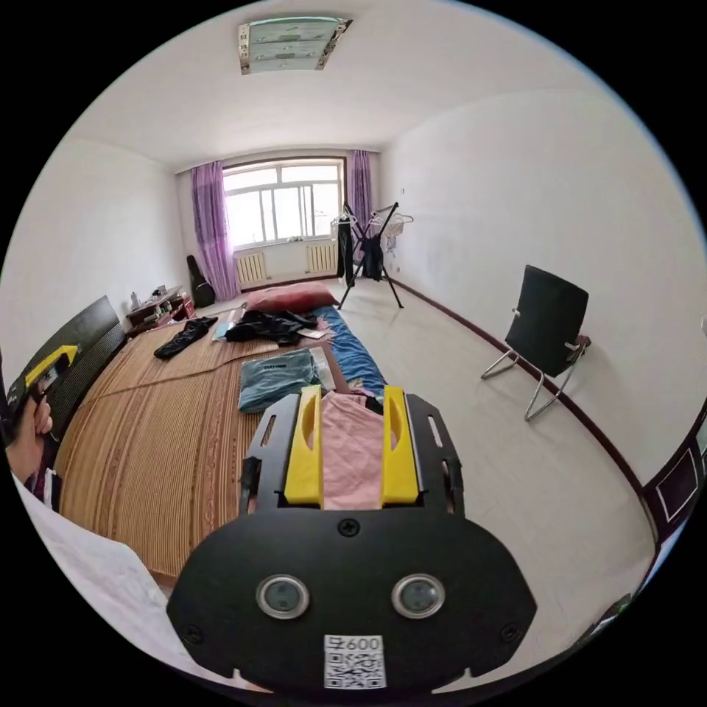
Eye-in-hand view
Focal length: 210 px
distance from camera to the spot at (275, 476) - 0.063 m.
distance from camera to the spot at (303, 470) - 0.066 m.
distance from camera to the spot at (284, 532) - 0.042 m.
distance from camera to the spot at (376, 531) - 0.043 m.
distance from camera to the spot at (255, 534) - 0.040 m.
distance from camera to the spot at (294, 474) - 0.065 m.
